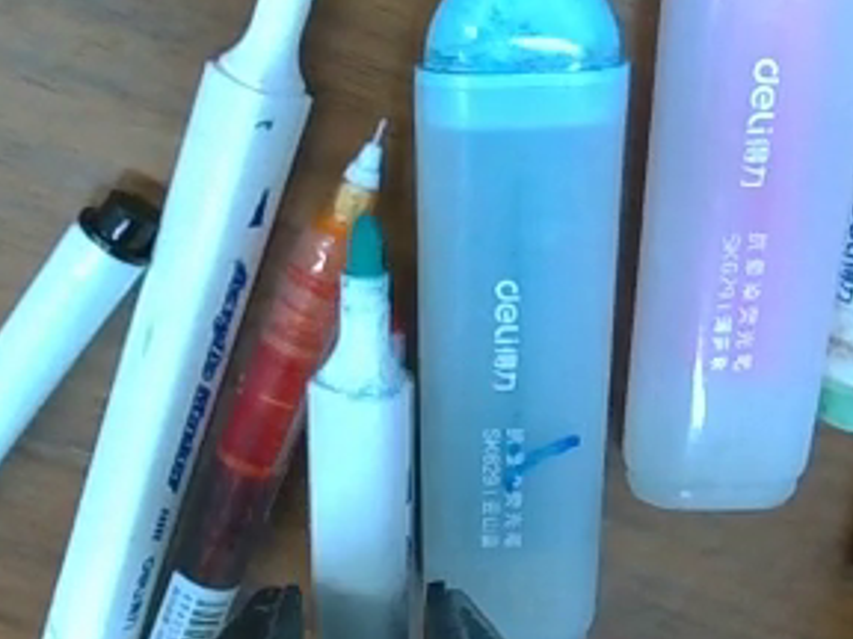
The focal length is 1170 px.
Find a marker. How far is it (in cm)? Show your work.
Pixel: (250, 105)
Edges: (144, 290), (240, 320)
Apparent size = √((240 − 144)² + (320 − 290)²) = 101 px
Real size ≈ 1.2 cm
Depth = focal length × real size / apparent size = 1170 × 1.2 / 101 = 13.9 cm
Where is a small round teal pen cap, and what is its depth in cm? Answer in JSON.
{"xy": [368, 252], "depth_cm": 12.9}
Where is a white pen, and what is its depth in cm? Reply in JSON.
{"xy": [99, 258], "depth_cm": 13.9}
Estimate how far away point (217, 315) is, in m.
0.14
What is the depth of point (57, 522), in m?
0.17
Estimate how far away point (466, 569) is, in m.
0.15
